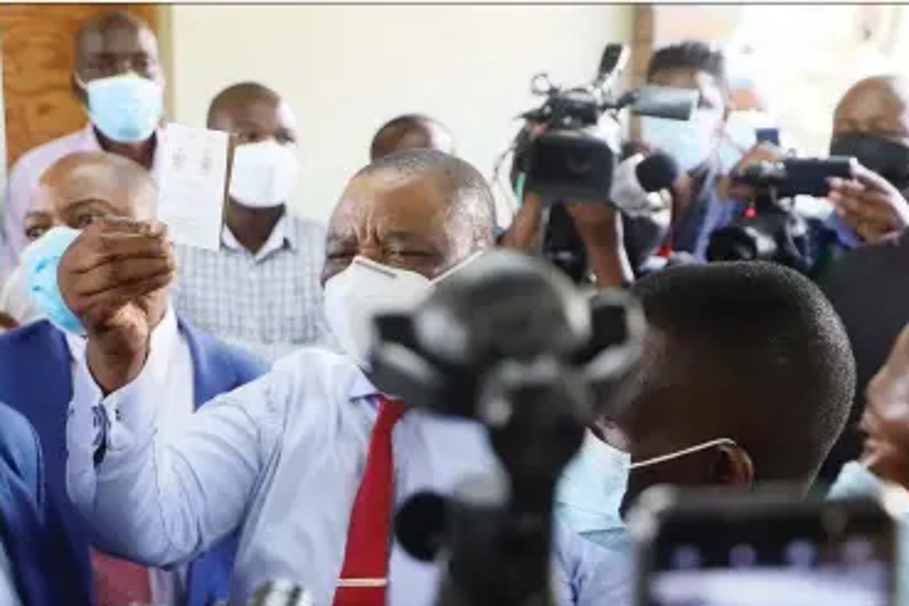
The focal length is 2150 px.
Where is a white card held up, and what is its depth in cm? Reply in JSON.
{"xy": [193, 185], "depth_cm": 244.2}
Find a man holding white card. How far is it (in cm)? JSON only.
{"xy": [306, 422], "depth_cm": 246.0}
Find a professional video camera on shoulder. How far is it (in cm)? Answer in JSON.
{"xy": [585, 131], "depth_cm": 304.5}
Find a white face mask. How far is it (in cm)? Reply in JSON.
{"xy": [373, 301], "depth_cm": 250.0}
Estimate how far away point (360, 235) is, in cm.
258.9
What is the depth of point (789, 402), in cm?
229.7
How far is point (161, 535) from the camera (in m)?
2.370
